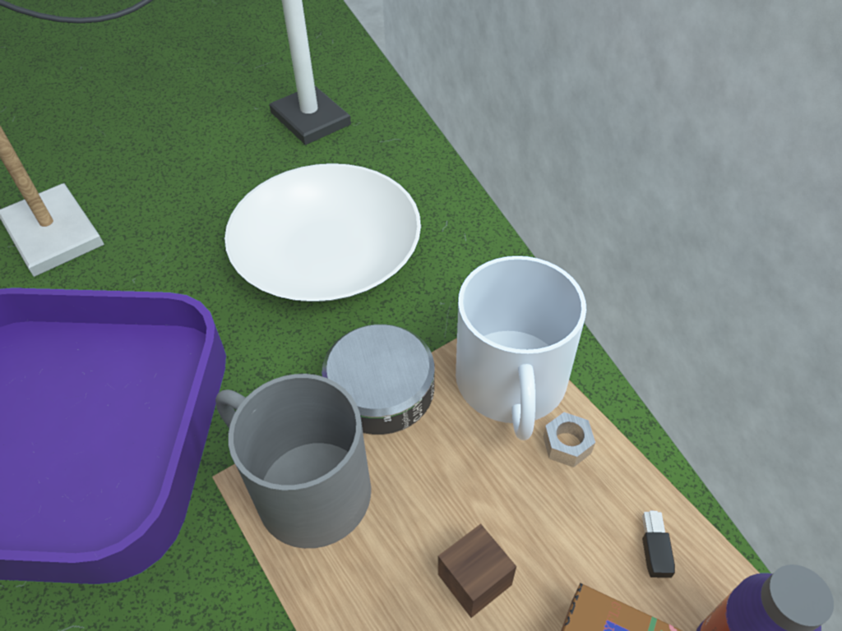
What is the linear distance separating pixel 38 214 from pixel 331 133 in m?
0.30

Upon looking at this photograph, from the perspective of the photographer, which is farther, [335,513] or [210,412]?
[210,412]

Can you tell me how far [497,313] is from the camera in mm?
578

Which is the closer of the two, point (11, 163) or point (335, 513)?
point (335, 513)

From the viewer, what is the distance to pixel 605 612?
425 millimetres

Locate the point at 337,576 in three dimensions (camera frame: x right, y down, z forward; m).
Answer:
(-0.055, 0.173, 0.476)

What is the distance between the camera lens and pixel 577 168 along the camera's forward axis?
1216 millimetres

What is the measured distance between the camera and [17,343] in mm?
601

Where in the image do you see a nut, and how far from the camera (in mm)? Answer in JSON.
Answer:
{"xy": [571, 428], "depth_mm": 534}

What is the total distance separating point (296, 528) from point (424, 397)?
5.19 inches

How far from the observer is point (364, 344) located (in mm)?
553

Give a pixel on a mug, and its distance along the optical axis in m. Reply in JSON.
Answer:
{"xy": [517, 320], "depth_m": 0.587}

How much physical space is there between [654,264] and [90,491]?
0.85 meters

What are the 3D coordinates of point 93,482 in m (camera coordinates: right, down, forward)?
(-0.237, 0.121, 0.520)

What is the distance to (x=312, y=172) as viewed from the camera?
692 millimetres

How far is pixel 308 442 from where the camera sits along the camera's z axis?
1.746 feet

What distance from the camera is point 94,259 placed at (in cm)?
66.5

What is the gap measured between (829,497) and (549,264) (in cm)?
62.4
